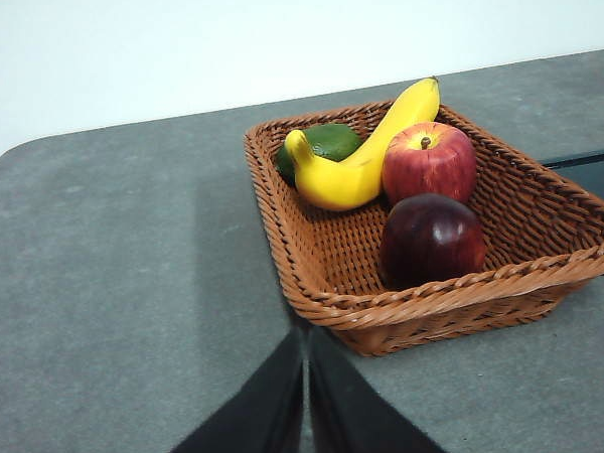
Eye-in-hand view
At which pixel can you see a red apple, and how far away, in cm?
[429, 162], 32 cm
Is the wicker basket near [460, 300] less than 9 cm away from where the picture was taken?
no
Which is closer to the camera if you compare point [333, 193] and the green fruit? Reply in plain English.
Of point [333, 193] and the green fruit, nearest the camera position is point [333, 193].
